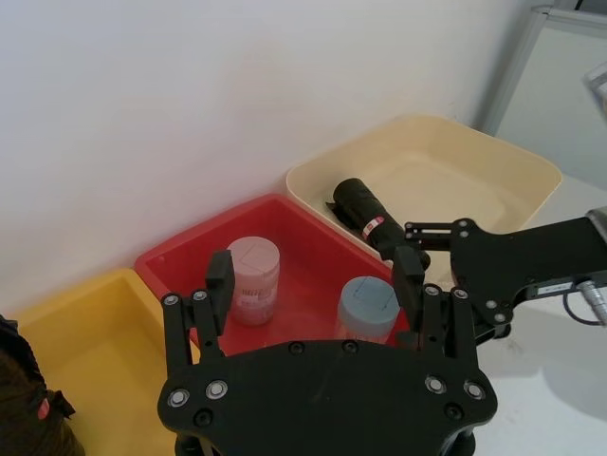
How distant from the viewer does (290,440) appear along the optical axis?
9.2 cm

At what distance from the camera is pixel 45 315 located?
0.952 ft

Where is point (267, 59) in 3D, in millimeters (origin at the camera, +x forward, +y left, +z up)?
(366, 34, 167)

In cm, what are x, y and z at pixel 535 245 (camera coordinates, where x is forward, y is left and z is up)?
(24.1, -15.2, -1.1)

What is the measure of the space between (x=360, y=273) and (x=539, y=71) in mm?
731

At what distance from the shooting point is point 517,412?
1.138 feet

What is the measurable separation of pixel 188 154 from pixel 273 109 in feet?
0.370

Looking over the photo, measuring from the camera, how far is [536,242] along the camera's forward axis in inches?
9.54

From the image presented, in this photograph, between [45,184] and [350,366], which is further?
[45,184]

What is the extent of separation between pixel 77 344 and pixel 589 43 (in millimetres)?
985

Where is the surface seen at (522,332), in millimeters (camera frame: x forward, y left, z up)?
(416, -247, -116)

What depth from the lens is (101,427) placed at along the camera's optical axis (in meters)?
0.289

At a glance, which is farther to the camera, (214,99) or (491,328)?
(214,99)

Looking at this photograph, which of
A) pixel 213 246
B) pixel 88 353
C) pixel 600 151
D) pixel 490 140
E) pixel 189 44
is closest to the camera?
pixel 189 44

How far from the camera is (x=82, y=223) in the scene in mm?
297

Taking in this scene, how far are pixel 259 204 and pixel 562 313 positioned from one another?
0.382 meters

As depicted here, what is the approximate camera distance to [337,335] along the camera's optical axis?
34.6 centimetres

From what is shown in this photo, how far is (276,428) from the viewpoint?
3.73 inches

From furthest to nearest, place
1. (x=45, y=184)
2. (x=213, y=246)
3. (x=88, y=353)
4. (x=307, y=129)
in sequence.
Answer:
(x=307, y=129), (x=213, y=246), (x=88, y=353), (x=45, y=184)

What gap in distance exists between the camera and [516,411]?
0.347 m

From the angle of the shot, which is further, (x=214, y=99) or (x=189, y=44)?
(x=214, y=99)

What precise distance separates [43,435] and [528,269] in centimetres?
31.2

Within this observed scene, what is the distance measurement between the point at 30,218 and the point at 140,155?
3.64 inches
